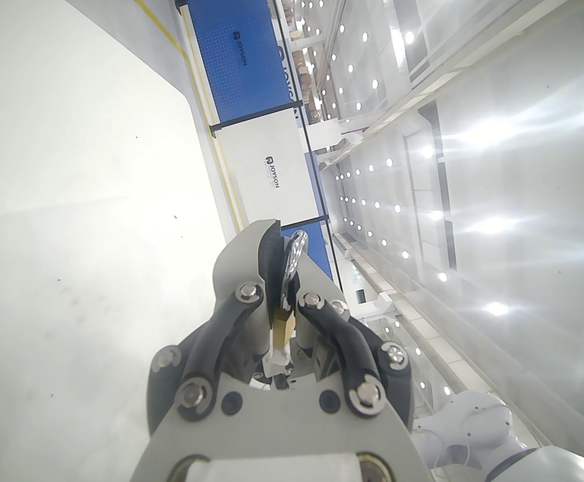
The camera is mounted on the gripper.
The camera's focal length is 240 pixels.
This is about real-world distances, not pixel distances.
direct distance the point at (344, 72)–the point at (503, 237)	5.06 meters.
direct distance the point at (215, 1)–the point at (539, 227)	4.90 meters.
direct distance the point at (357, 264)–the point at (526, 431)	4.75 meters.
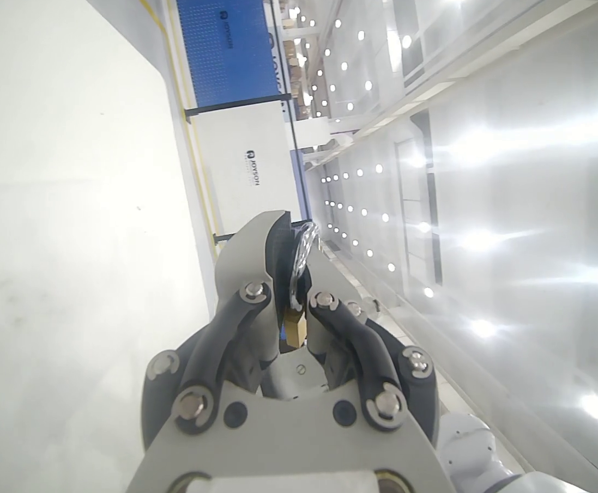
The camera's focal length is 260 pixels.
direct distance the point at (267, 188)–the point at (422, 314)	4.40 meters.
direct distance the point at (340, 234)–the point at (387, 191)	2.07 meters.
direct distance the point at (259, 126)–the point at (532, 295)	4.14 meters.
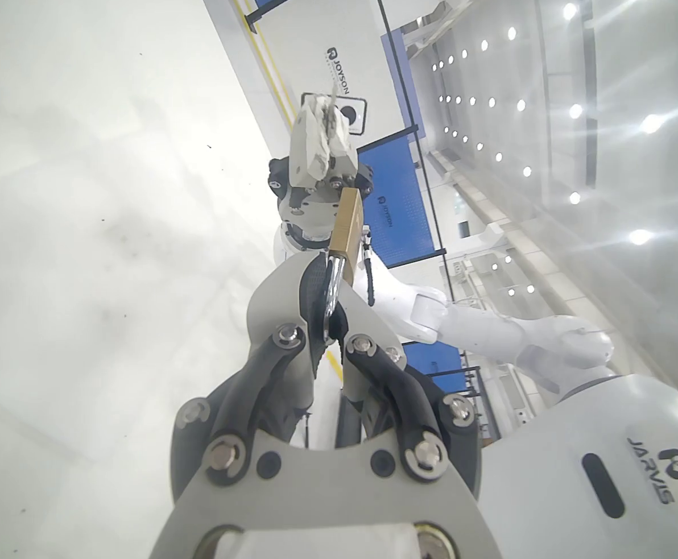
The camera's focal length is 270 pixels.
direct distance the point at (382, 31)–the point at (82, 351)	3.10 meters.
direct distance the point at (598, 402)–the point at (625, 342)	5.47 meters.
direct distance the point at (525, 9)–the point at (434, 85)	2.33 meters.
